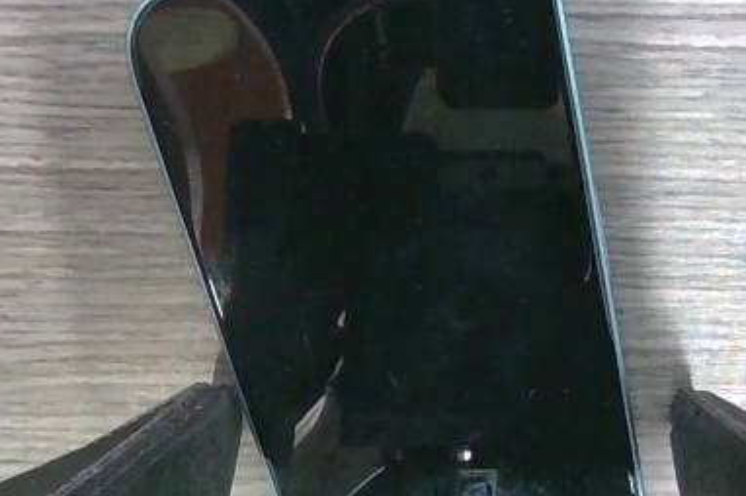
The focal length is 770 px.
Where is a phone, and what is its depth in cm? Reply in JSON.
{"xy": [358, 102], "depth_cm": 12.6}
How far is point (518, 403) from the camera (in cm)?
14.4
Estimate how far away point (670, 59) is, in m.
0.13
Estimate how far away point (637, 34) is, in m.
0.13
